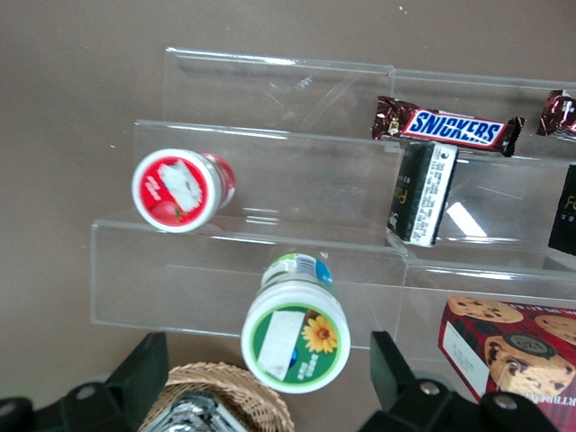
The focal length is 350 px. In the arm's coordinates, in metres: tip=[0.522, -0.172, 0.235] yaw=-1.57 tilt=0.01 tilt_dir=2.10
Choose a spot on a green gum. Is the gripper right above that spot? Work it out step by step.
Green gum: pixel (296, 342)
Where the gripper would land: (272, 320)
Gap right in the image ≈ 0.011 m
Gap up in the image ≈ -0.012 m
Image right, in the arm's axes = (cos(yaw), sin(yaw)) = (cos(-1.57), sin(-1.57)) = (0.001, -1.000)
Image up, in the arm's axes = (-sin(yaw), cos(yaw)) = (1.000, 0.001)
Move = gap right × image right + gap up × image up = 0.011 × (0.001, -1.000) + (-0.012) × (1.000, 0.001) = (-0.012, -0.011) m
New position = tip + move = (0.522, -0.172) + (-0.012, -0.011) = (0.510, -0.183) m
Length of the move = √((-0.012)² + (-0.011)²) = 0.016 m
Lined up (within 0.02 m)? 0.016 < 0.02, so yes
